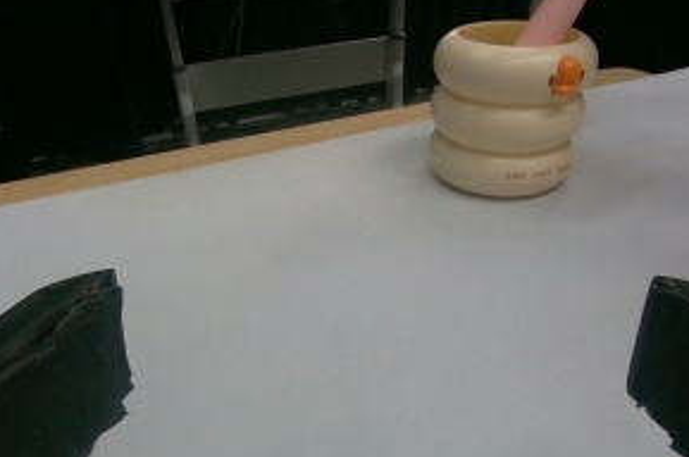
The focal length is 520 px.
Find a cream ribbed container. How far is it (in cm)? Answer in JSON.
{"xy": [506, 101], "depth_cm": 31.2}
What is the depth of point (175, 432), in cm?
20.7
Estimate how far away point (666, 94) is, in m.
0.52
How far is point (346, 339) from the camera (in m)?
0.25
